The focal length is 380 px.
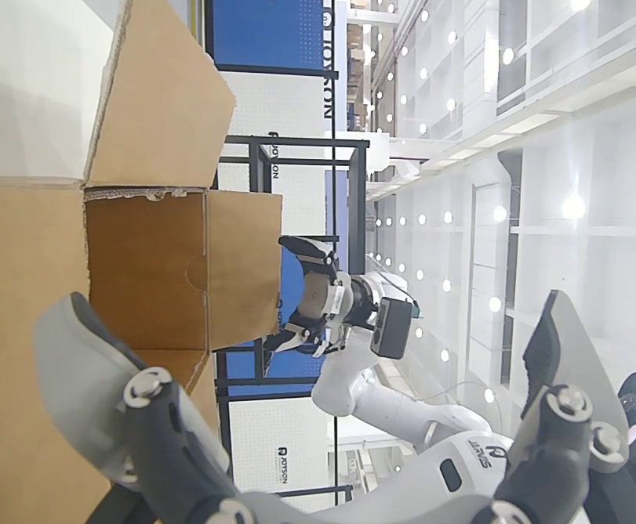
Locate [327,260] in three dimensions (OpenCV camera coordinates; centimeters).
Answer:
(1.1, -0.2, 44.6)

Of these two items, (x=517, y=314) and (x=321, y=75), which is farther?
(x=517, y=314)

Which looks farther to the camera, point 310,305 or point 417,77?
point 417,77

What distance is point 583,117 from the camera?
4.49m

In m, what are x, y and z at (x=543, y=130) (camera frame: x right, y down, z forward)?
(3.219, -1.911, 5.066)

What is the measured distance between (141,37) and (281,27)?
3343 mm

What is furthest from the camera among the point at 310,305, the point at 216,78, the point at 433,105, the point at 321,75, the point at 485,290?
the point at 433,105

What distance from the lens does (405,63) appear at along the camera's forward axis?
23.379 ft

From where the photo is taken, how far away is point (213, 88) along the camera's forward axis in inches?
15.05

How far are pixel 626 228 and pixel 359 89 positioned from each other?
5.16 metres

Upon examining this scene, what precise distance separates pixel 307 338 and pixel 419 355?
723.7 cm

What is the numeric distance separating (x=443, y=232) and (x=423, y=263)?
771mm

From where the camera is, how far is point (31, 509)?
0.16 m

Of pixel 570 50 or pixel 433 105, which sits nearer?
pixel 570 50

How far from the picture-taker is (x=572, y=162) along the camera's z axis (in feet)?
15.04

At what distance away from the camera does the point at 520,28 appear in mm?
4945

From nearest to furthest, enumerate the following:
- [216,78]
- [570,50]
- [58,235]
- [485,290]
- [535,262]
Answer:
[58,235], [216,78], [570,50], [535,262], [485,290]

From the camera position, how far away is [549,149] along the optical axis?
493.2 cm

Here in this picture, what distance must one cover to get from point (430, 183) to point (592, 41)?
351.8cm

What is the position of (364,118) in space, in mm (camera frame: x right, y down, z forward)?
(894, -2774, 7314)

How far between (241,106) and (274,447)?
301.9 cm

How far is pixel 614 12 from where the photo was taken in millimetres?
3720

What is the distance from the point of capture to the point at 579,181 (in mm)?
4450
